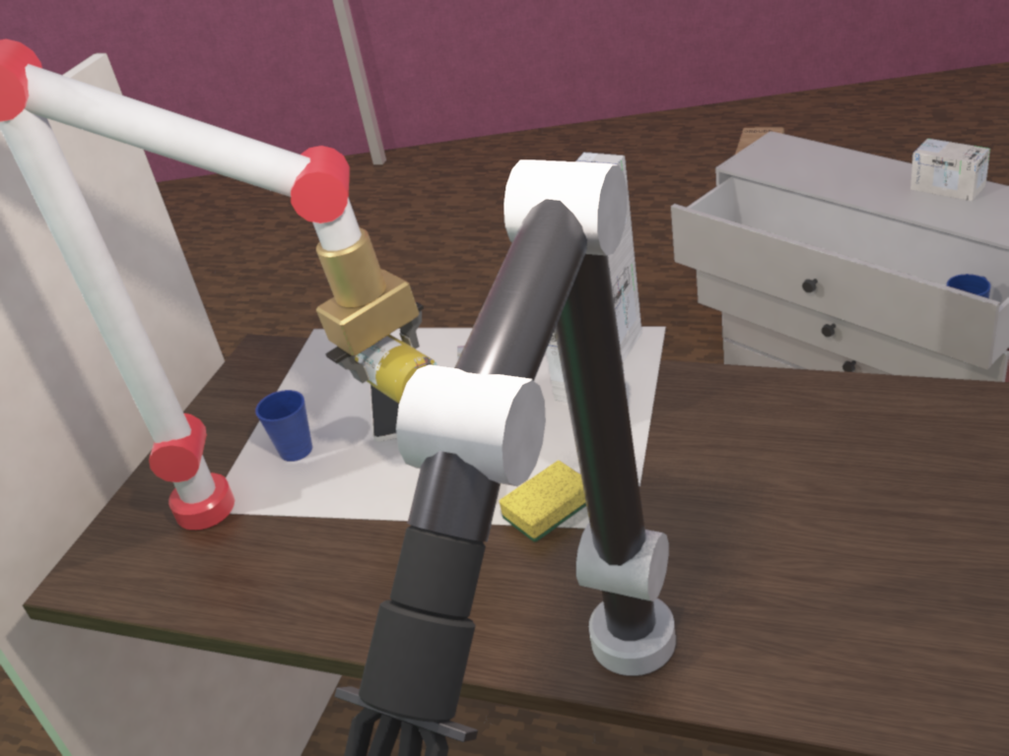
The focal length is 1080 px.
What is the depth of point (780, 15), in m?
4.137
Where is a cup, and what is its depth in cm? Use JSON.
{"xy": [286, 423], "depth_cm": 142.8}
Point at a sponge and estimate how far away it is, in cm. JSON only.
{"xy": [544, 501], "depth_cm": 129.2}
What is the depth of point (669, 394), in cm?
146.8
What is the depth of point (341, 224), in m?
1.174
